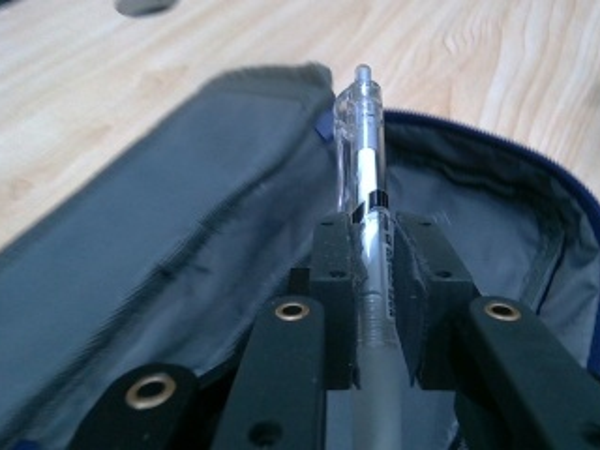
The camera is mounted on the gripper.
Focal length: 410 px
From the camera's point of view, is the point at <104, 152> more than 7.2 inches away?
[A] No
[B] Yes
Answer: B
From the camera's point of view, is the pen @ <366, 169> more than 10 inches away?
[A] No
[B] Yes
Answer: A
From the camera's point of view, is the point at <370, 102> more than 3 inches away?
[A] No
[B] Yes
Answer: B
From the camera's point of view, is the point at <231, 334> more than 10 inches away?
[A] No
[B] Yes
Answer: A
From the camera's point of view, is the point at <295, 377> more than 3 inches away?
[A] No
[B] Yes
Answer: A
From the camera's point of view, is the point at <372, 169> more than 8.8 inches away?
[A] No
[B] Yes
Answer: A
